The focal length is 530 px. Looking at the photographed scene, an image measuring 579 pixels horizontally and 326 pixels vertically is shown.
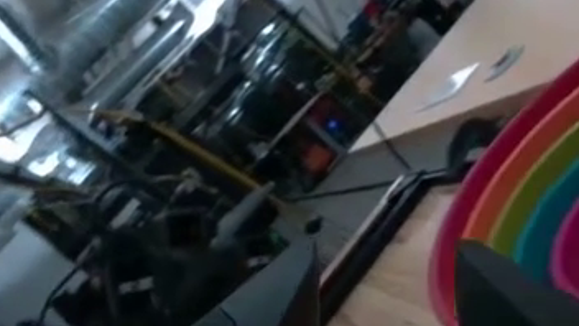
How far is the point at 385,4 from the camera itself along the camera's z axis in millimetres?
4586

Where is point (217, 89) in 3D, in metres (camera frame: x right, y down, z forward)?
(-0.664, -0.694, 5.158)

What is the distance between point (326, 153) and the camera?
5126 mm

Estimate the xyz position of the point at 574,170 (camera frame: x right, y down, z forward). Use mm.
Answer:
(186, 5, 331)

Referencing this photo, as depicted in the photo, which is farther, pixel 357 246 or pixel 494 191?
pixel 357 246

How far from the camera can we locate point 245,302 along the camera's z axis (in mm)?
76

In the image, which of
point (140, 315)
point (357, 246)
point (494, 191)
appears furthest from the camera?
point (357, 246)

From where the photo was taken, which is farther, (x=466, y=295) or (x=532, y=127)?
(x=532, y=127)

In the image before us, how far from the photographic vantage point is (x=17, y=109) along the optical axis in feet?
12.414

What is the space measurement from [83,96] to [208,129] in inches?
48.49

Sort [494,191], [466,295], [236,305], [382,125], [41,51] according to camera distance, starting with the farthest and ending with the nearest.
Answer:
[41,51] → [382,125] → [494,191] → [466,295] → [236,305]

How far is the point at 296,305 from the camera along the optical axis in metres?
0.075

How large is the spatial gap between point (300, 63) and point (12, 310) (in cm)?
312.2

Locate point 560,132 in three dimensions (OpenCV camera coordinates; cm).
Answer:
(19.1, -2.1, 35.8)

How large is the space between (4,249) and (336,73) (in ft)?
10.205

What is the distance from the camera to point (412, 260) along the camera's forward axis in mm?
649

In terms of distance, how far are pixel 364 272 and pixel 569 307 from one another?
704mm

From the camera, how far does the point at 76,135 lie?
113.3cm

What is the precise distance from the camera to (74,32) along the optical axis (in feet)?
12.652

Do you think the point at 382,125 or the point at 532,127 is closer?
the point at 532,127

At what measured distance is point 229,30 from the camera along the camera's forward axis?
5.105m

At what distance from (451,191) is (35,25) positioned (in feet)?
12.090

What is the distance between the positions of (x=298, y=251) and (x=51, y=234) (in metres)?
4.712
